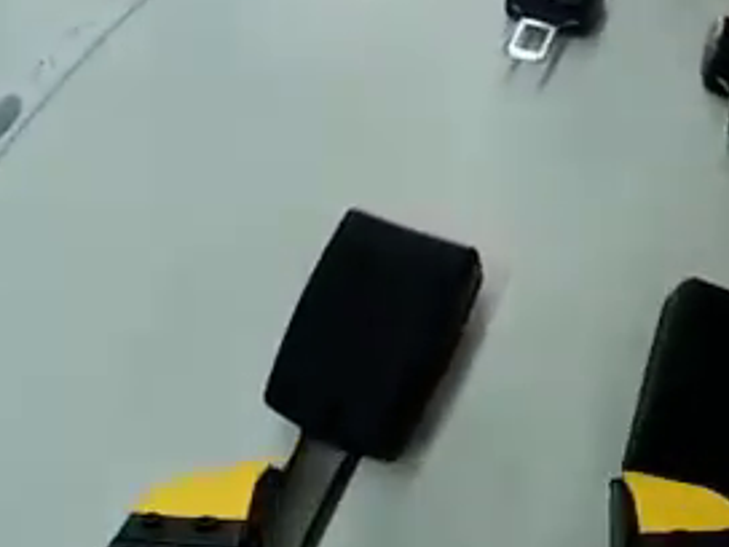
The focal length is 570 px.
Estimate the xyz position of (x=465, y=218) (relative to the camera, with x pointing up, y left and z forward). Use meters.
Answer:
(0.021, -0.039, 0.218)

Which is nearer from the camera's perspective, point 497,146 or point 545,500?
point 545,500

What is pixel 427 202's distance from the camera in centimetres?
22.4

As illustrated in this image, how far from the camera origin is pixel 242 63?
280 millimetres

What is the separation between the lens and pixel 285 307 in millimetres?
210

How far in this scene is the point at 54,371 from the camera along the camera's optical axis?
0.209m

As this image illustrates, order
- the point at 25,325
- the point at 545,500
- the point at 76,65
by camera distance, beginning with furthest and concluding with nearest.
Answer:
the point at 76,65 → the point at 25,325 → the point at 545,500

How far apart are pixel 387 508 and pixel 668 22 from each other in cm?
27.9

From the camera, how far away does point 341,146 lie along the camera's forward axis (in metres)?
0.243

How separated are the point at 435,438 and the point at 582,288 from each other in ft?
0.250

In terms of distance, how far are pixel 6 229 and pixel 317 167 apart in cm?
16.6

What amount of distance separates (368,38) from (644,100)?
0.143 meters

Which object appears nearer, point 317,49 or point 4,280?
point 4,280

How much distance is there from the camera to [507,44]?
0.856ft

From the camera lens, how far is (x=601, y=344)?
18.6 centimetres

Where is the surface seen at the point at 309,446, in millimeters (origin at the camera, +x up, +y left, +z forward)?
(-57, 19, 182)

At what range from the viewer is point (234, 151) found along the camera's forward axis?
0.821ft

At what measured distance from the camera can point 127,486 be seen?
184 mm

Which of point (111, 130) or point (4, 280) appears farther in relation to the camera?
point (111, 130)

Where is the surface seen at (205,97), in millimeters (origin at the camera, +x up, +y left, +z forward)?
(86, 83, 271)

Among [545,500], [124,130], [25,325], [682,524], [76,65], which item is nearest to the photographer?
[682,524]

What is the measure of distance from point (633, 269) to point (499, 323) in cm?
5.6
